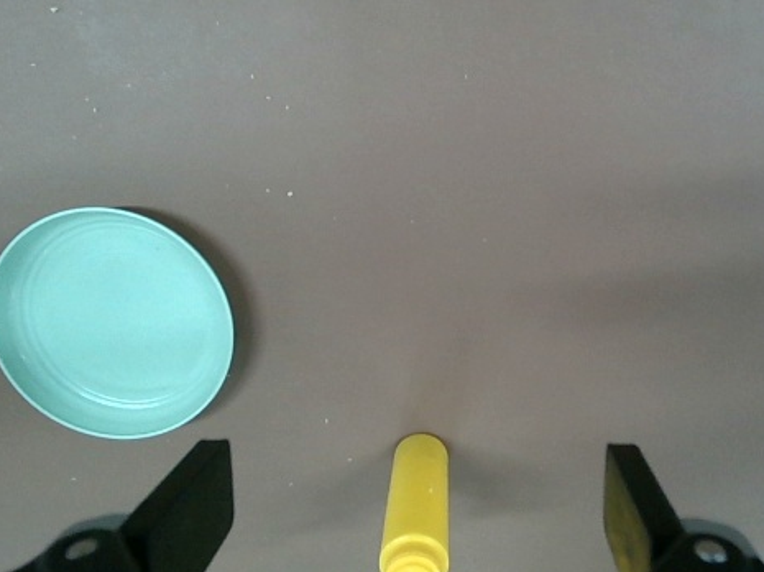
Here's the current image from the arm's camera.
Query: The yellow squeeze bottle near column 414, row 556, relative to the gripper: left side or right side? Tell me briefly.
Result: left
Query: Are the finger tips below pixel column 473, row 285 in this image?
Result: Yes.
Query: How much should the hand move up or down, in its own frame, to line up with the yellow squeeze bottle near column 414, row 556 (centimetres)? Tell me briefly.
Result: Moving 18.0 cm down aligns it.
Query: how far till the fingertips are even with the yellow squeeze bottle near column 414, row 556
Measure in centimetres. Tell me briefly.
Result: 22.5 cm from the fingertips.
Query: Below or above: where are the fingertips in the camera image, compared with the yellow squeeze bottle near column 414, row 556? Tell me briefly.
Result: The fingertips appear above the yellow squeeze bottle near column 414, row 556 in the camera image.
